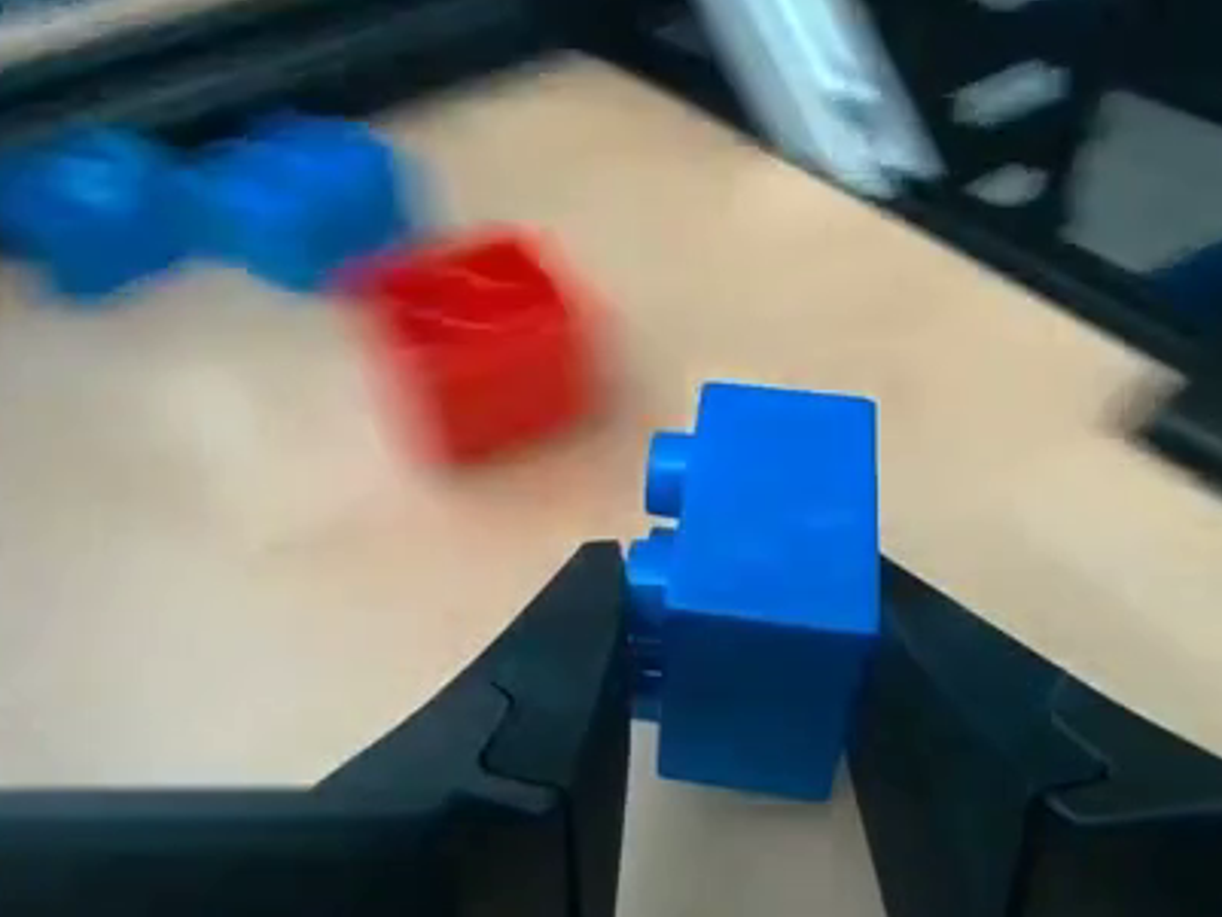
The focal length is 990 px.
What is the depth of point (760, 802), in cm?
11.3
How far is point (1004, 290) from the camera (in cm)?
18.0
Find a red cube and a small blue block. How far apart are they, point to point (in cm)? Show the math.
Red cube: at (476, 318), depth ≈ 15.3 cm
Small blue block: at (83, 202), depth ≈ 19.8 cm
Difference in the image plane ≈ 9.2 cm
Depth difference = 19.8 - 15.3 = 4.5 cm
Total distance = sqrt(difference in the image plane^2 + depth difference^2) = sqrt(9.2^2 + 4.5^2) = 10.2 cm
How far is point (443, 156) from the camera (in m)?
0.238
